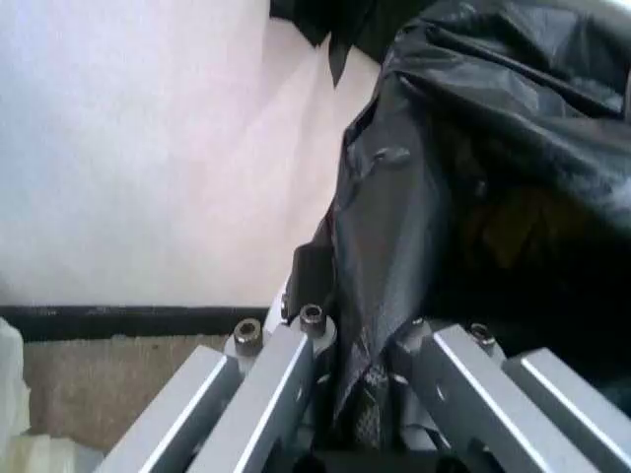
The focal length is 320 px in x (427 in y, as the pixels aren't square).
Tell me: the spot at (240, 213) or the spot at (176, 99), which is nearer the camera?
The spot at (176, 99)

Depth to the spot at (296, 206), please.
0.473 m

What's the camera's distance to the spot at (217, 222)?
0.452 m

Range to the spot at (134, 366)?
0.490 m

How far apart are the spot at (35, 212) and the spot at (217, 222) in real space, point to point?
0.211 m

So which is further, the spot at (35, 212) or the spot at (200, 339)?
The spot at (200, 339)

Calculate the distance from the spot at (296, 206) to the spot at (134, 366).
0.312 m

